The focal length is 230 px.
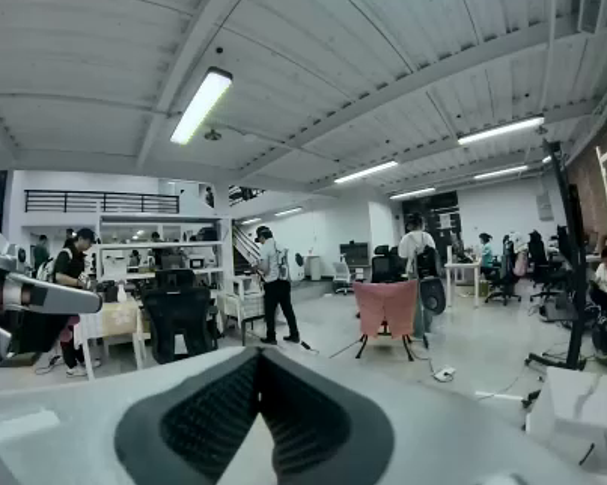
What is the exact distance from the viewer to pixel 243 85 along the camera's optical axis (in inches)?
78.26

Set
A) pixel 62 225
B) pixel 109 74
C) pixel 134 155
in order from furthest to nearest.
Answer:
pixel 62 225 → pixel 134 155 → pixel 109 74

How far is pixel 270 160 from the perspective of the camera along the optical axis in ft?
11.871

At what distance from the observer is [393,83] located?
216.3 centimetres

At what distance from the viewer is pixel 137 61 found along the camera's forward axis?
1.289 metres

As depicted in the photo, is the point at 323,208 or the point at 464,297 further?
the point at 323,208

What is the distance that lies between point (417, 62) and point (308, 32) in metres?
1.191

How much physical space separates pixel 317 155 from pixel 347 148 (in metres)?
0.545

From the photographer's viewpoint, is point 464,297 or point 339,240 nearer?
point 464,297

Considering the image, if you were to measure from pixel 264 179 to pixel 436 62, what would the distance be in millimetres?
3658

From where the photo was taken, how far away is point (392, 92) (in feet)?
7.188

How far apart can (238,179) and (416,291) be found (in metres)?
3.551

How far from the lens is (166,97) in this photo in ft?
5.321

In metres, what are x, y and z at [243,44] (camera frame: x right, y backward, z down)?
(-0.429, -1.479, -1.654)

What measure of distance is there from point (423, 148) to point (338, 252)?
317.0 cm

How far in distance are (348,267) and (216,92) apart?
5080mm

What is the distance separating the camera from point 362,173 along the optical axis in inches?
158.45

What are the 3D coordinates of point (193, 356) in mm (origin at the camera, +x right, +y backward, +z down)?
(-836, -1548, 915)

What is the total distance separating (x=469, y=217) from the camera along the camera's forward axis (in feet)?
16.587

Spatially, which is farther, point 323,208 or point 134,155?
point 323,208

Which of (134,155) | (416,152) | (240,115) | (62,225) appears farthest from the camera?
(62,225)

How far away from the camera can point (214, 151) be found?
3329 millimetres

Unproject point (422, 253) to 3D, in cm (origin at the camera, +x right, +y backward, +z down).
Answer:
(149.0, -278.1, 14.2)
